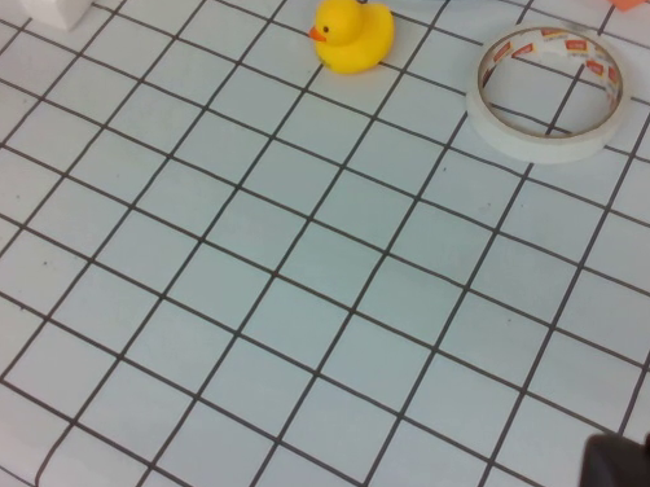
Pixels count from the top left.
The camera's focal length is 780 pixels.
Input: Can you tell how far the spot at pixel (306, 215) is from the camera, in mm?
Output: It's about 451mm away.
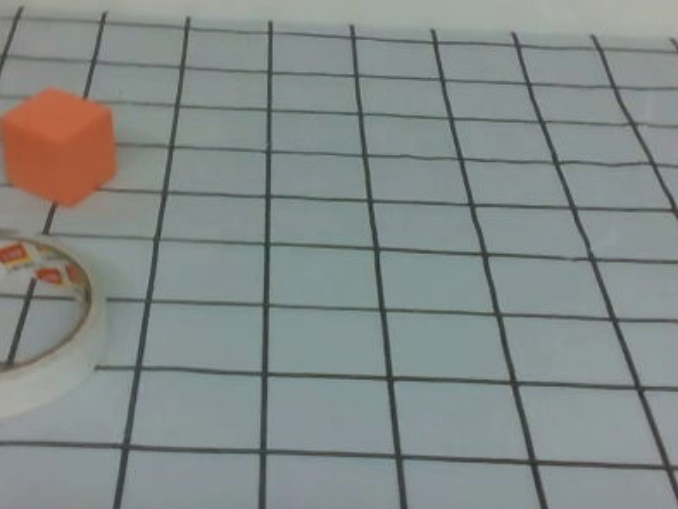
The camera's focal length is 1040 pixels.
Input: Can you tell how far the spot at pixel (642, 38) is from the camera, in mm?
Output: It's about 657mm away.
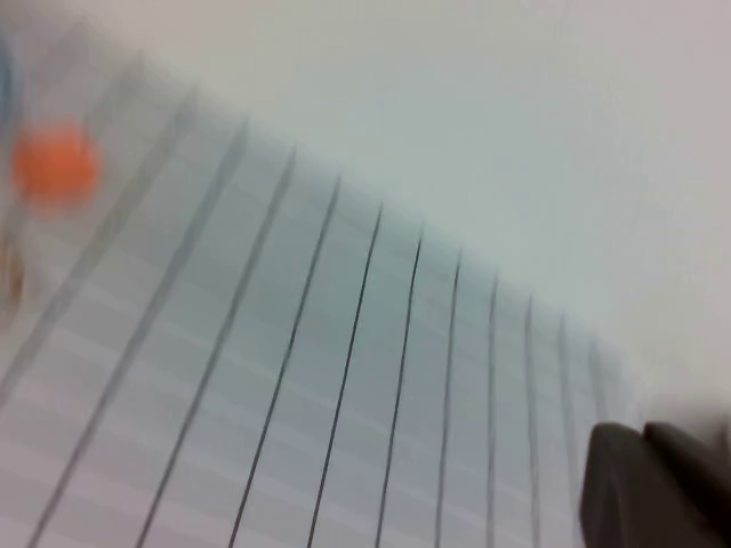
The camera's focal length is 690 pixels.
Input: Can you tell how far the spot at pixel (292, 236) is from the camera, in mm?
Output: It's about 558mm away.
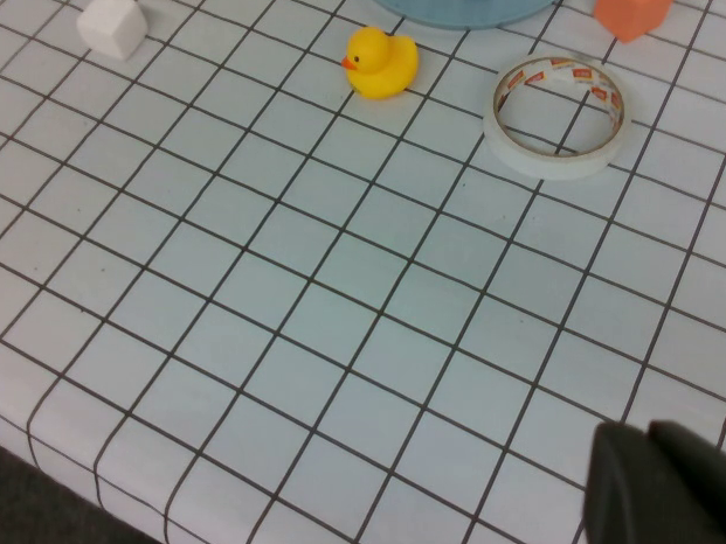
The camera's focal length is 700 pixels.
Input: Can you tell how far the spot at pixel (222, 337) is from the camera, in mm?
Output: It's about 418mm away.
